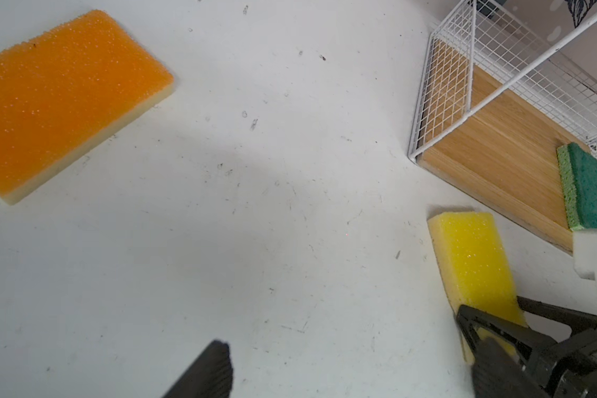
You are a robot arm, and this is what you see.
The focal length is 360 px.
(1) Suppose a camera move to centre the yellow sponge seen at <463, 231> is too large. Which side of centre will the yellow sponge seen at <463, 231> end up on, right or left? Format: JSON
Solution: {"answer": "left"}
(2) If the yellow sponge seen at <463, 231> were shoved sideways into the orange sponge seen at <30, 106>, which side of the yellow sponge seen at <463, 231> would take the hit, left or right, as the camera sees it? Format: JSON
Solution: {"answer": "left"}
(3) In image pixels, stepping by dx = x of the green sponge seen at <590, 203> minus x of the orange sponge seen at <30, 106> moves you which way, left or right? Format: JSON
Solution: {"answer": "right"}
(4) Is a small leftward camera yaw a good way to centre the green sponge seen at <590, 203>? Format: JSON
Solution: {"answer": "no"}
